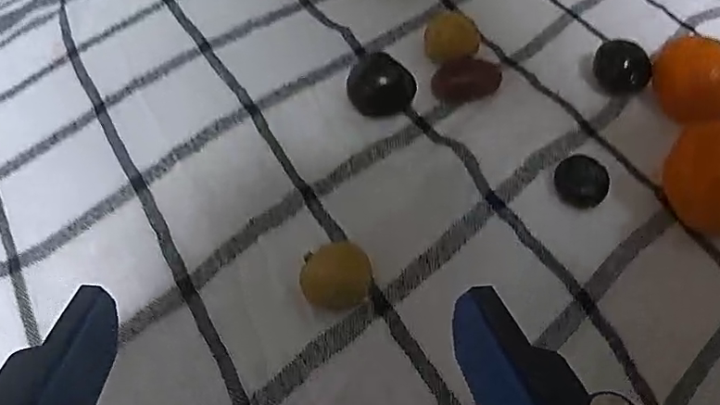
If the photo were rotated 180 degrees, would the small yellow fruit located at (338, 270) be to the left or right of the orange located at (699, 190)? right
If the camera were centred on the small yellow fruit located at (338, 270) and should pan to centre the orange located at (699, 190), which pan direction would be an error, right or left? left
